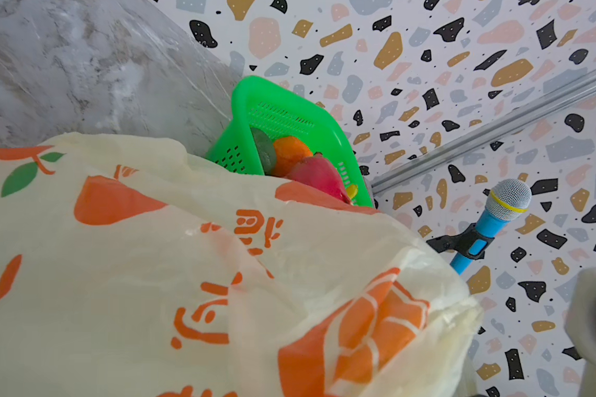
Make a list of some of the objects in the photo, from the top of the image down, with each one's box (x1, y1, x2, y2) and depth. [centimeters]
1. green plastic basket: [206, 76, 374, 208], 39.3 cm
2. orange toy fruit: [272, 137, 313, 177], 45.9 cm
3. pink toy fruit: [286, 155, 352, 205], 39.9 cm
4. blue microphone: [451, 178, 532, 274], 50.1 cm

